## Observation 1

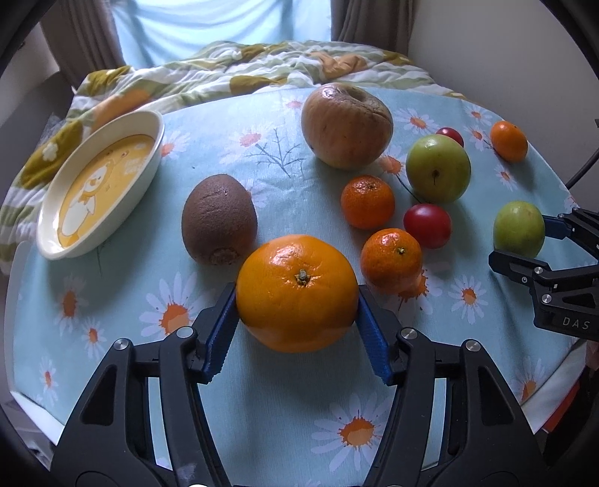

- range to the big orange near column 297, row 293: 9 centimetres
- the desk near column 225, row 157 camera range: 20 centimetres
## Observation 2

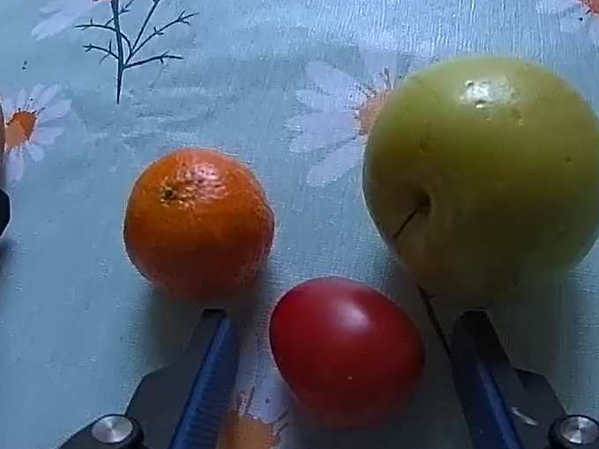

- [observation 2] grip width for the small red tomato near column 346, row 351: 3 centimetres
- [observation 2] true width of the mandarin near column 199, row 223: 3 centimetres
